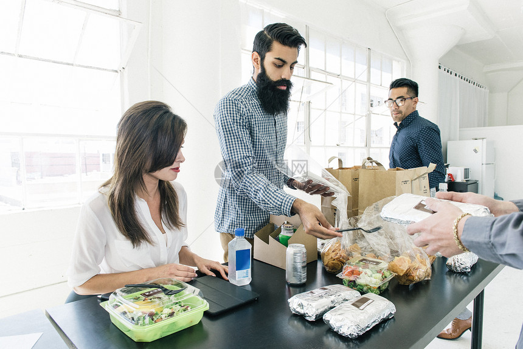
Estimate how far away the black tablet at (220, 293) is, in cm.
97.0
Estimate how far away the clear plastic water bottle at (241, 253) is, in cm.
105.8
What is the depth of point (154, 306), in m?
0.78
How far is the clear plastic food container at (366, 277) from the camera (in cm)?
102.3
